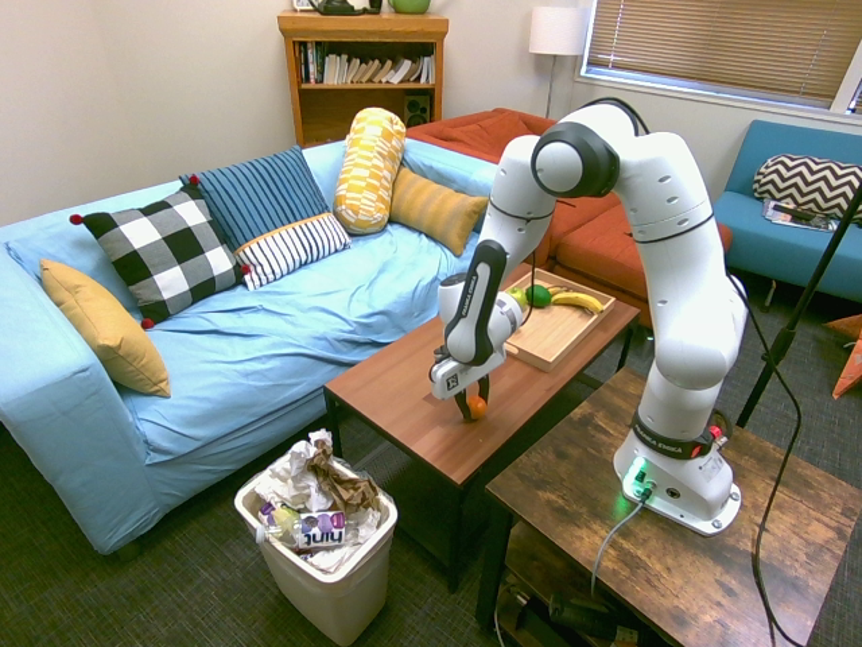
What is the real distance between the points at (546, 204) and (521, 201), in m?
0.041
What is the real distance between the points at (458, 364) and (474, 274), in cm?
27.5
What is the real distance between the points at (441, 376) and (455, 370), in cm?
4.1
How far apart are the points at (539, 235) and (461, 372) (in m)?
0.376
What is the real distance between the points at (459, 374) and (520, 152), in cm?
50.2
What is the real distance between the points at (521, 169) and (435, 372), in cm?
47.0
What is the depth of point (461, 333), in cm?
99.0
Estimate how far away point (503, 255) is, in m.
0.901
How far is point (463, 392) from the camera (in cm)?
119.5
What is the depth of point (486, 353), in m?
0.988
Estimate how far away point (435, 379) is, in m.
1.136
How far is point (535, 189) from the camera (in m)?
0.859
